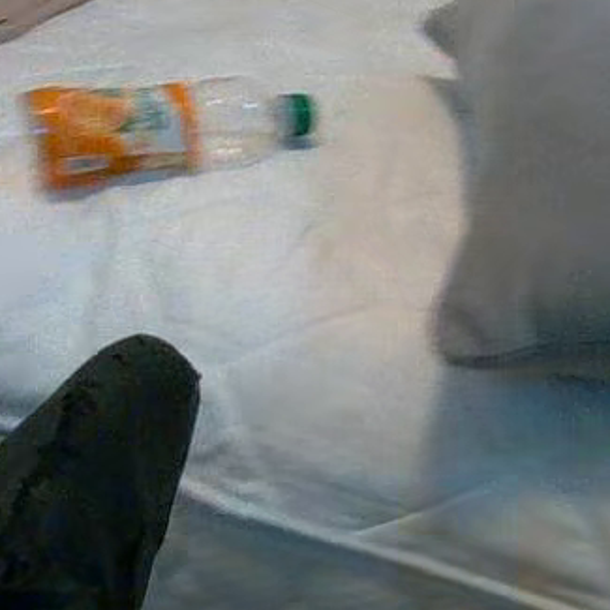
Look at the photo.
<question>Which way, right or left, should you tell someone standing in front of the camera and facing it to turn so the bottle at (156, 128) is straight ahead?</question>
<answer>Right.</answer>
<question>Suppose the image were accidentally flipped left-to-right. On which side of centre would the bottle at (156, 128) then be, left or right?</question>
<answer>Right.</answer>
